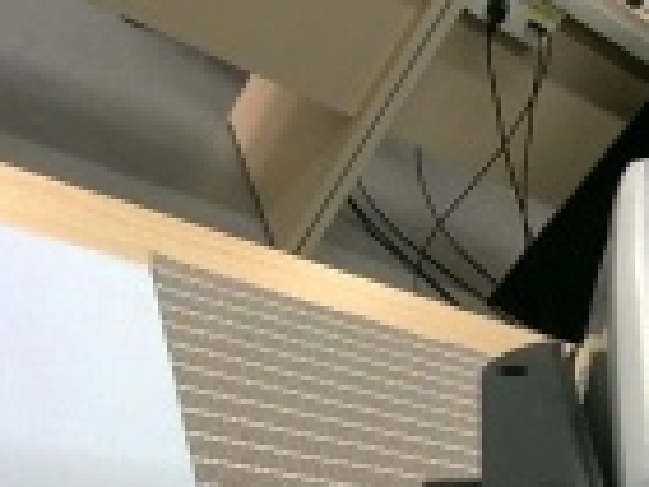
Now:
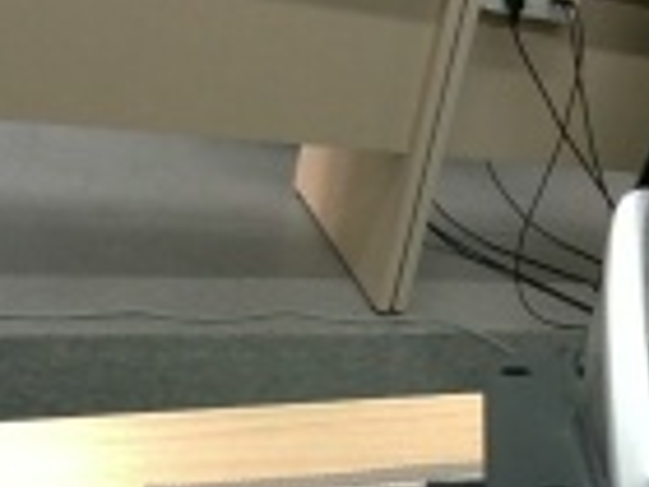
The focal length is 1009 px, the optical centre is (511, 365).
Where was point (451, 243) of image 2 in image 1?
[364, 220]
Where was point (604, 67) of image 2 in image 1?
[557, 101]
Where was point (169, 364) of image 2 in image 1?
hidden
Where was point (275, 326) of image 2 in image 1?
hidden
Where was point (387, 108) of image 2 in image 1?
[348, 70]
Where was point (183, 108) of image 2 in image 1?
[156, 2]
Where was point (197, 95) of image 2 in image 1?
out of view
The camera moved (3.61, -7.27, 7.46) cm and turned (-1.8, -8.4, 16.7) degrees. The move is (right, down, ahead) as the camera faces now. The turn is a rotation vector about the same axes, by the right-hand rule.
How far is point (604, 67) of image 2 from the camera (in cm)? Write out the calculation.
In image 1: (557, 101)
Lens distortion: small
With the camera's turn undone = (557, 101) rotated by (1.8, 8.4, -16.7) degrees = (621, 40)
Disparity in y = 40 - 67 = -27 px
Pixels from centre = 40 - 365 = -325 px
Depth = (focal length * move down - pixels from centre * move ahead) / disparity = (1009 * (-7.27) - (-325) * 7.46) / (-27) = (-7335.43 - (-2424.5)) / (-27) = -4910.93 / (-27) = 181.9 cm
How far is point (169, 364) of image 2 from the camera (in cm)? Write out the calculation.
In image 1: hidden, so can't triangulate
Estimated depth ~ 161.0 cm
